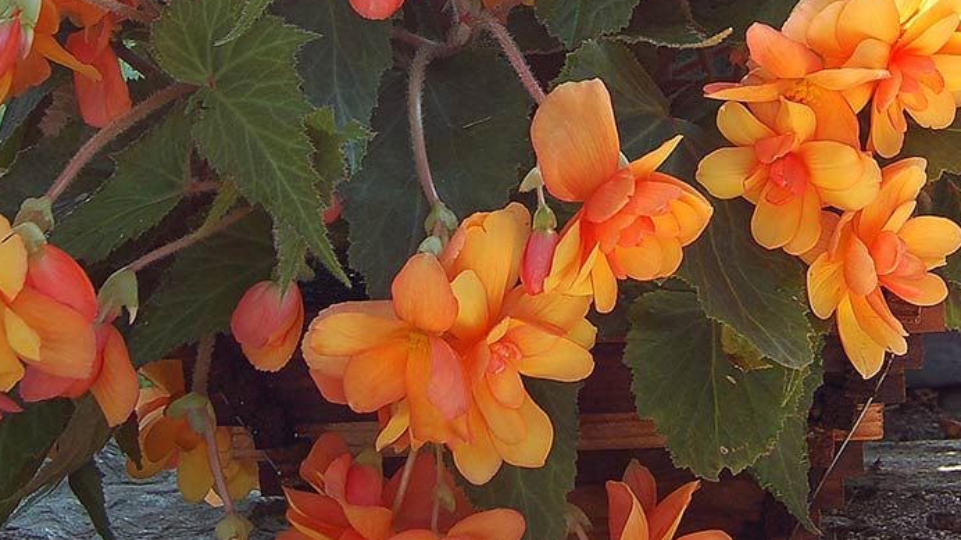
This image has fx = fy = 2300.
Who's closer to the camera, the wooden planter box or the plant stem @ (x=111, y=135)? The plant stem
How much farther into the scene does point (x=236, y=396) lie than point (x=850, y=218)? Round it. Approx. 17 centimeters
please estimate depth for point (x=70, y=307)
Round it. Approx. 78 centimeters
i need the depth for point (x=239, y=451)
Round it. Approx. 100 centimeters
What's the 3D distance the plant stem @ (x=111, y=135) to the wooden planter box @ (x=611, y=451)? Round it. Approx. 29 centimeters
